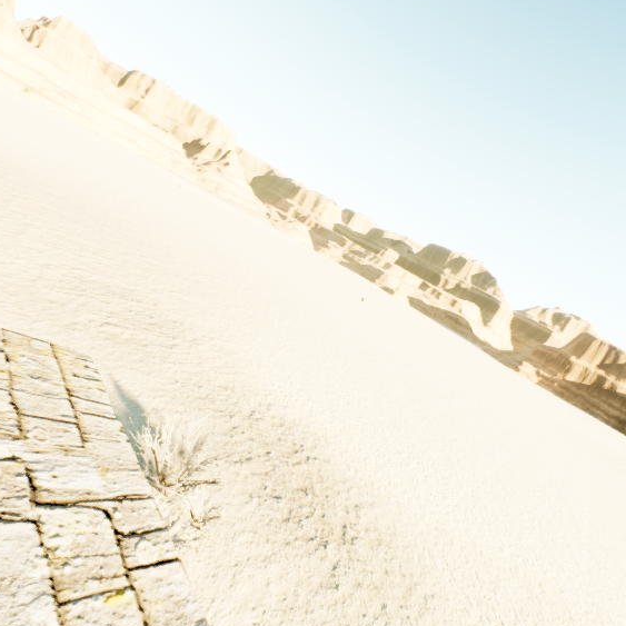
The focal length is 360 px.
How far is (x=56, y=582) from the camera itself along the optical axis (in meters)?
1.32

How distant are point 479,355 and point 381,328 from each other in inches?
1761

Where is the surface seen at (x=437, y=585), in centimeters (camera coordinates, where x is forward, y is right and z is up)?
(762, 262, -575)

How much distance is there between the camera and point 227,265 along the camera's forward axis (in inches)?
1003

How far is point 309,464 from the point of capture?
9.09m

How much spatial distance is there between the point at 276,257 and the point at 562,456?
34055 mm

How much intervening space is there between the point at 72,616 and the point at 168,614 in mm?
405

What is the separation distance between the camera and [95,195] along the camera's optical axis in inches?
934

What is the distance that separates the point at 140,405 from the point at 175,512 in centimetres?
270

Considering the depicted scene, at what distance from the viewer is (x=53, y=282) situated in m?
10.5

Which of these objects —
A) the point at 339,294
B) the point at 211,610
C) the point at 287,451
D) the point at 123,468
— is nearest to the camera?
the point at 123,468

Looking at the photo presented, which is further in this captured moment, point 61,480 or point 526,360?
point 526,360

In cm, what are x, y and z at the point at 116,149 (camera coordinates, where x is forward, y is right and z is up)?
(6620, -3730, 3091)

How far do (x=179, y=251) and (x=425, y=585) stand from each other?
20.1m

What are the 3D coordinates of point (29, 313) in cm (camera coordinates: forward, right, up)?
(859, -698, 0)

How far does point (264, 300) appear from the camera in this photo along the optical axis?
21730 millimetres

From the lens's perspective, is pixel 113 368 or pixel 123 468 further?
pixel 113 368

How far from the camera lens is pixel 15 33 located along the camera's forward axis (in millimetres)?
73773

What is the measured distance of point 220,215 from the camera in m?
57.4

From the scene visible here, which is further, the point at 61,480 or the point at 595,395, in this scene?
the point at 595,395

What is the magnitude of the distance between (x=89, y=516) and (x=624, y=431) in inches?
3692

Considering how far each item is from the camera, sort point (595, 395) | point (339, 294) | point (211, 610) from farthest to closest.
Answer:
point (595, 395)
point (339, 294)
point (211, 610)

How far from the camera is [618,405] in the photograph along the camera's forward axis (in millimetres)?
71611
